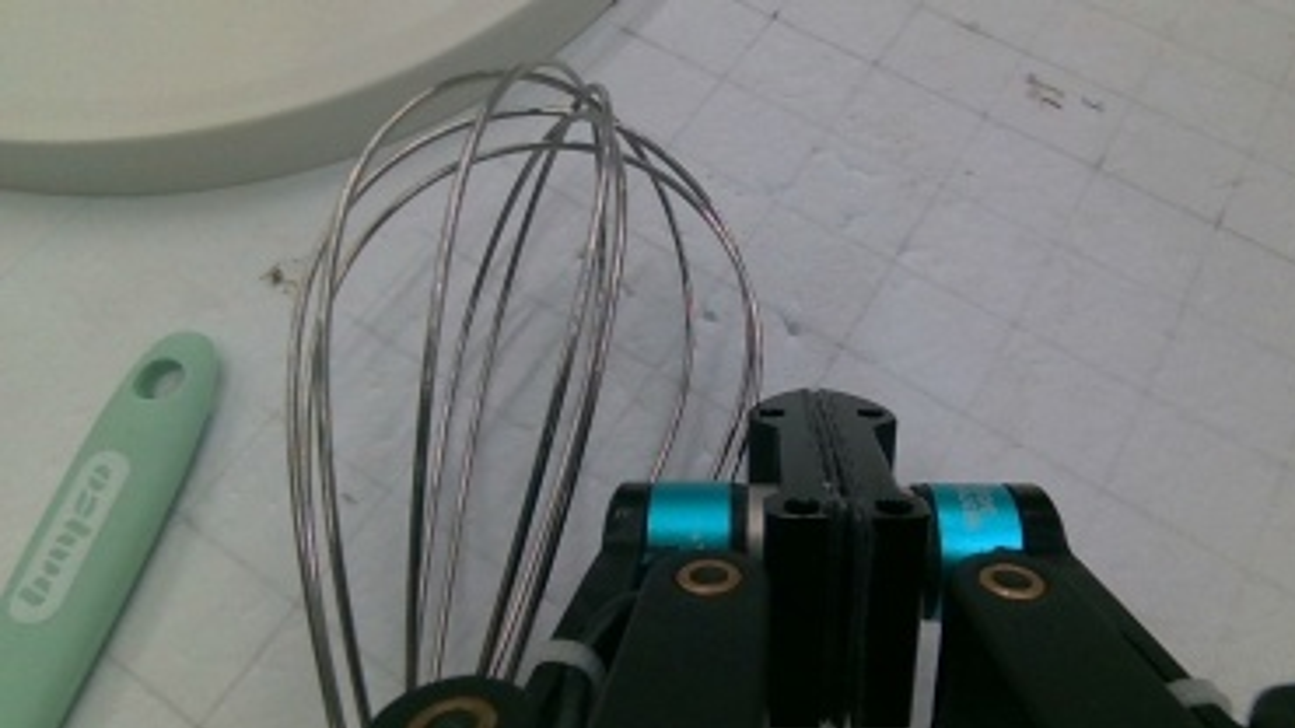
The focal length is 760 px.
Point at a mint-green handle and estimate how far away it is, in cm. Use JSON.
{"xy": [89, 526], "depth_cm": 10.7}
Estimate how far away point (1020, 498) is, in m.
0.077
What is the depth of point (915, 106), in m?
0.147
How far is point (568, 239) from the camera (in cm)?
13.4
